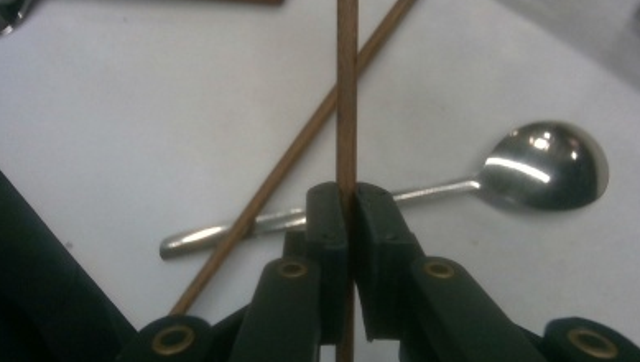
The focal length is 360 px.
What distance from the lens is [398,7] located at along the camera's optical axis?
0.17 metres

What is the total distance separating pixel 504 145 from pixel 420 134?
0.03 metres

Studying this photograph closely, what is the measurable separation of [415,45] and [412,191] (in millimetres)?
69

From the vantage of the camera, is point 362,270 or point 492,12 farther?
point 492,12

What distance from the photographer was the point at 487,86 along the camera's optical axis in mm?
157

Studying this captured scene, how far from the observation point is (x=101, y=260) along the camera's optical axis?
151 mm

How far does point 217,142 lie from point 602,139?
16.3cm

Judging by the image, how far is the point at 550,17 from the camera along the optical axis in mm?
163

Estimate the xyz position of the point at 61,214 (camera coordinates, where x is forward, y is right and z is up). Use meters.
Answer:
(0.157, -0.116, -0.015)

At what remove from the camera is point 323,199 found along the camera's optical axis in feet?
0.30

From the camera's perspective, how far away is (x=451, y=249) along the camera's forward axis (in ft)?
0.47

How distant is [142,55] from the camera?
0.17 meters

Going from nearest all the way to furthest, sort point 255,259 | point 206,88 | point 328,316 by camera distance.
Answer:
point 328,316, point 255,259, point 206,88

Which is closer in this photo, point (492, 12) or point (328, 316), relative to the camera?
point (328, 316)

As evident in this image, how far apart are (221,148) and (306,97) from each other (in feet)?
0.15

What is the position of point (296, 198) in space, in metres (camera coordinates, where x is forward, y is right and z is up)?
(0.152, -0.010, -0.007)

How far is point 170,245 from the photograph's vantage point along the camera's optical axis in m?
0.15

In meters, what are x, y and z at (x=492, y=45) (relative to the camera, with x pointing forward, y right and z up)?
(0.162, 0.078, 0.061)

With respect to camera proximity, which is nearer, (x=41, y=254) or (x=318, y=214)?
(x=318, y=214)

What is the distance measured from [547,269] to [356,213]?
0.09 meters

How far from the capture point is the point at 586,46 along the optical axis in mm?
159

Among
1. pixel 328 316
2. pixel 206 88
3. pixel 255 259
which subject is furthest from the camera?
pixel 206 88
